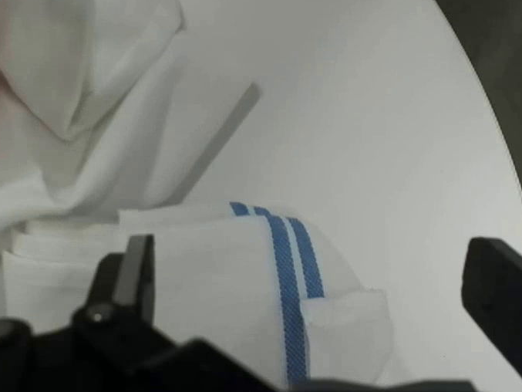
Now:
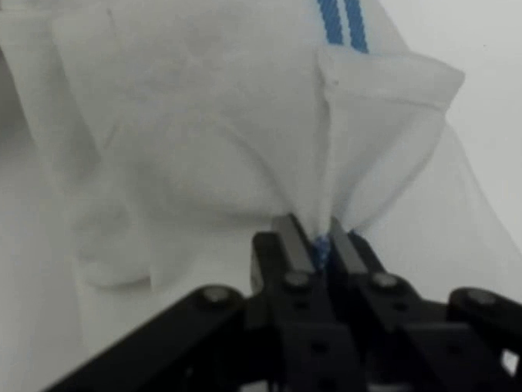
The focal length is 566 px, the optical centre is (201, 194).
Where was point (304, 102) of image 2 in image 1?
hidden
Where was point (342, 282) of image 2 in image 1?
on the gripper
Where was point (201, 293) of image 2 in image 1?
on the gripper
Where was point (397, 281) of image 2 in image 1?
on the gripper
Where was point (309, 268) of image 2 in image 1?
on the gripper
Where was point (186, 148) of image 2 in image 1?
out of view
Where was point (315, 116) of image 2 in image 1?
out of view
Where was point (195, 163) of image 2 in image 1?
out of view
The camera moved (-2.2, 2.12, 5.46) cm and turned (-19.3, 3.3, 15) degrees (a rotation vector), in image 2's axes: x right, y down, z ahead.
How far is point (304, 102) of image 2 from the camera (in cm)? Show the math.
Same point in image 1: hidden, so can't triangulate
Depth by eye: about 16.0 cm
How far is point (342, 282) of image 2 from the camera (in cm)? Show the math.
Same point in image 1: it moves with the camera, so can't triangulate
Depth by eye: about 14.0 cm
